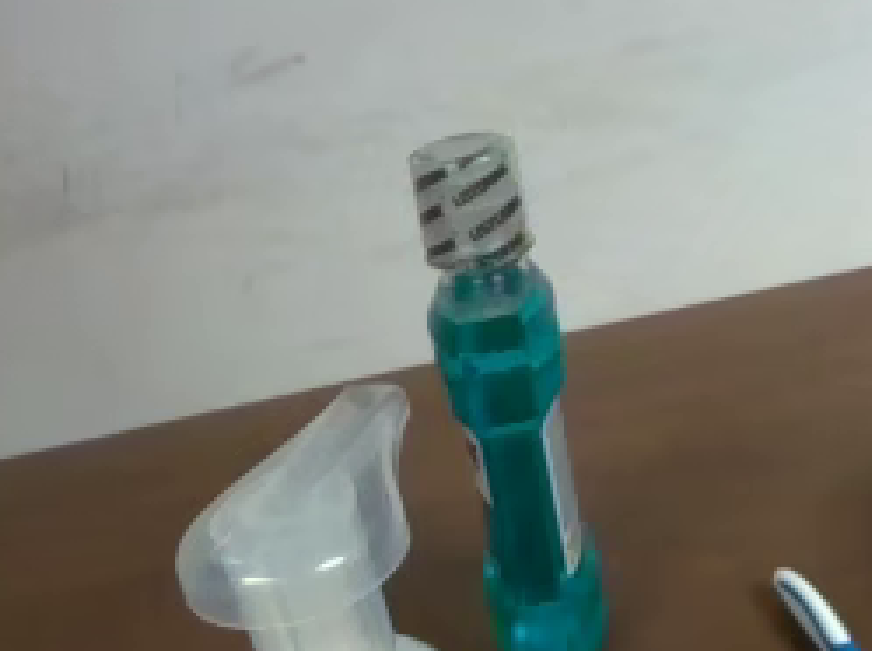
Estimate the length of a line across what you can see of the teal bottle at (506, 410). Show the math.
Physical size ≈ 3.1 cm
Opposite edges: (456, 419), (559, 401)
Size in pixels = √((559 - 456)² + (419 - 401)²) = 105 px
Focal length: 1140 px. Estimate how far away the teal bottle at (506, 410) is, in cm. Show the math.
Distance from the camera = focal length · physical size / size in pixels = 1140 · 3.1 / 105 = 33.7 cm
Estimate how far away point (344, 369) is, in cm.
63.2
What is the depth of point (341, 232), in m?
0.596
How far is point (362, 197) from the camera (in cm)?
58.9
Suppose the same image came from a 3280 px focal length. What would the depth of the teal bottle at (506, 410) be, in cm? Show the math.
Distance from the camera = focal length · physical size / size in pixels = 3280 · 3.1 / 105 = 96.8 cm
